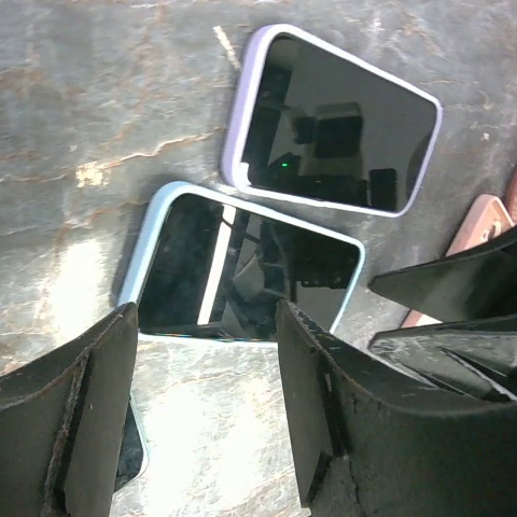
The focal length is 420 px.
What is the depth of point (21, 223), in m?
0.16
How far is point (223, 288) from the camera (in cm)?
21.5
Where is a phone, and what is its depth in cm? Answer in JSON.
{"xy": [330, 131], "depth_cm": 21.6}
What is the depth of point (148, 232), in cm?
18.3
